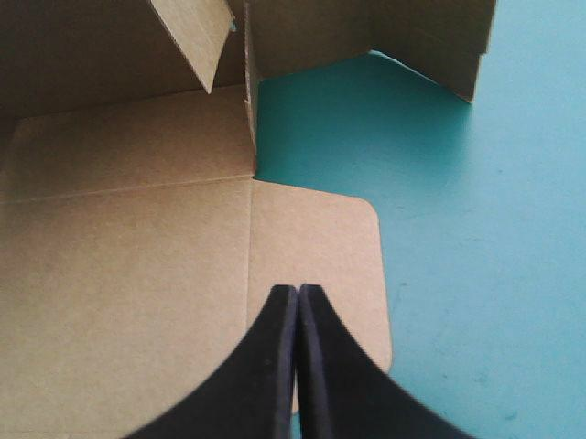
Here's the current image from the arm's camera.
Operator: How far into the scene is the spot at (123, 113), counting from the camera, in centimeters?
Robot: 42cm
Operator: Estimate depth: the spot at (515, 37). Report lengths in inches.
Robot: 14in
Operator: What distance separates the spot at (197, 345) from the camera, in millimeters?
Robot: 315mm
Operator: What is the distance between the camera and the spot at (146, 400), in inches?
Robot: 12in
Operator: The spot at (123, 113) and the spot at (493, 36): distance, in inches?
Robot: 13in
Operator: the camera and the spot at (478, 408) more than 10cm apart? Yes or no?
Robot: Yes
